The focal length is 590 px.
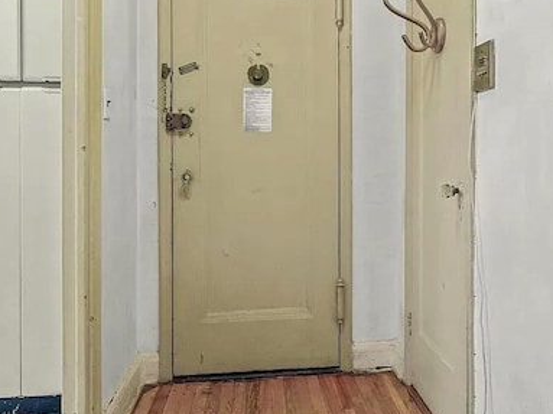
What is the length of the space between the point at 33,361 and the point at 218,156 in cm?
107

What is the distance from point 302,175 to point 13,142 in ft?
3.78

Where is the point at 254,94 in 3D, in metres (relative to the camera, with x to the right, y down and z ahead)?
(-0.09, -0.50, 2.62)

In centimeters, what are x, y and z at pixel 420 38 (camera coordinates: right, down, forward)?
(55, -64, 220)

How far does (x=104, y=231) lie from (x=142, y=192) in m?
0.59

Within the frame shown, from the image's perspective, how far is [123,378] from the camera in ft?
7.47

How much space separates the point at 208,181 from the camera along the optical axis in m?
2.61

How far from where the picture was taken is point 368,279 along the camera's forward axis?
8.85 feet

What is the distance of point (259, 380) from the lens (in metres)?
2.61

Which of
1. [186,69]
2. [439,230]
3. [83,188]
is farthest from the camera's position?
[186,69]

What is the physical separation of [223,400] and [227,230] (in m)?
0.71

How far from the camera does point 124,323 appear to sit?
2.35 metres

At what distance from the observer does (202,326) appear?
263cm

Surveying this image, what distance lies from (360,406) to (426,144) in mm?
1052

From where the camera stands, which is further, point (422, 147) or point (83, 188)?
point (422, 147)

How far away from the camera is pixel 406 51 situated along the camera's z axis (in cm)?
255

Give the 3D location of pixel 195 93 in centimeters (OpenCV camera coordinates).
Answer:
(-35, -49, 259)

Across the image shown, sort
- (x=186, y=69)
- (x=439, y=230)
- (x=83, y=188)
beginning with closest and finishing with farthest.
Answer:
1. (x=83, y=188)
2. (x=439, y=230)
3. (x=186, y=69)

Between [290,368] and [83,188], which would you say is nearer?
[83,188]

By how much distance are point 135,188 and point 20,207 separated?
50 cm

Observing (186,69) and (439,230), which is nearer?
(439,230)

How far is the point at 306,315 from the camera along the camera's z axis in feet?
8.76

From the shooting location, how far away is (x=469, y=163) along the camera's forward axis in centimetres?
173
